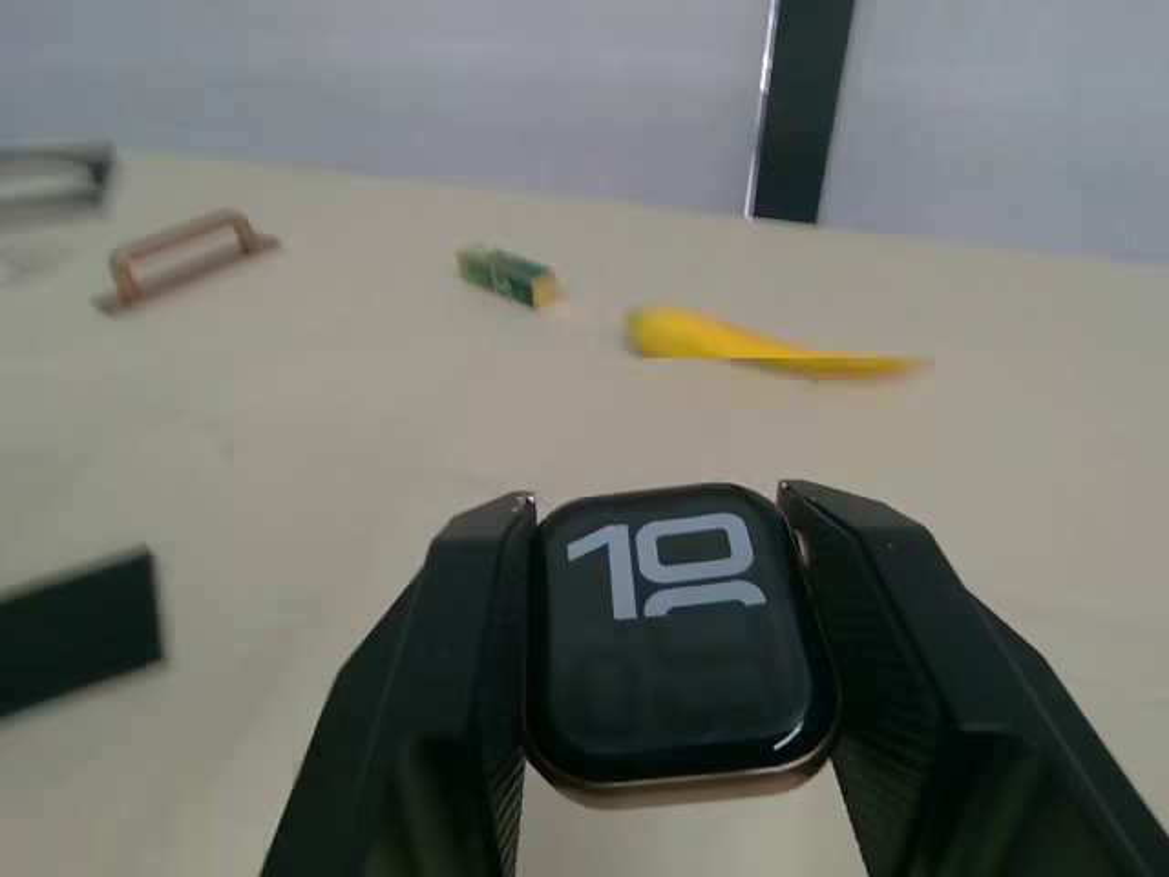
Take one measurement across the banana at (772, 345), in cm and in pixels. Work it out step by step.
Actual size ≈ 16.9 cm
Opposite edges: (629, 328), (925, 364)
Size in pixels = sqrt((925 - 629)^2 + (364 - 328)^2) = 298 px
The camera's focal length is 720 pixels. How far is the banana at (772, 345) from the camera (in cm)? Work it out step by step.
Distance = focal length * actual size / size in pixels = 720 * 16.9 / 298 = 40.8 cm
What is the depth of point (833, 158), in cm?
68.7
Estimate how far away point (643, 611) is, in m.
0.083
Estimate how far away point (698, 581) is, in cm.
8.4
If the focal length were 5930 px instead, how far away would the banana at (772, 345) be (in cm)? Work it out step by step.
Distance = focal length * actual size / size in pixels = 5930 * 16.9 / 298 = 336.3 cm
